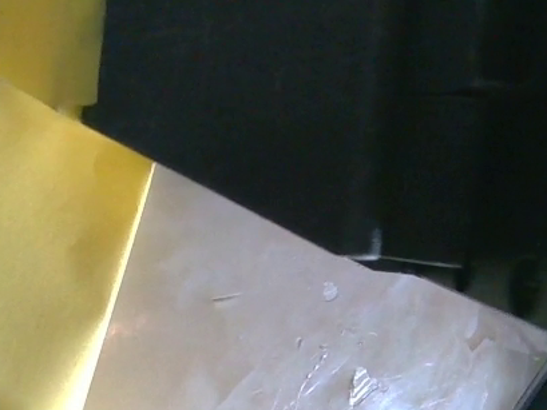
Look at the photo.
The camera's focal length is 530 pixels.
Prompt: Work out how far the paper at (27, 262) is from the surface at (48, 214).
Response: 0.010 m

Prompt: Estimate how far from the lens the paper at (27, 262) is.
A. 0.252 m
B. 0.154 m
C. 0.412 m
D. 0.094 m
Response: D

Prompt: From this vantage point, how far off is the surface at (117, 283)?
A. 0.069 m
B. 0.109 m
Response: B

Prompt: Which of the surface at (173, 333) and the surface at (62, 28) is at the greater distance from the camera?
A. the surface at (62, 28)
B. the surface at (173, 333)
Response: B

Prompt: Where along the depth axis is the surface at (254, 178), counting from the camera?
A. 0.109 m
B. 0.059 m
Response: B

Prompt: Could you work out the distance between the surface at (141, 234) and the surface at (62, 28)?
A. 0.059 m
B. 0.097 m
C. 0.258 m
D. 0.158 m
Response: A

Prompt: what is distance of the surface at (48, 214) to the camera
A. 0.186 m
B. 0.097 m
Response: B

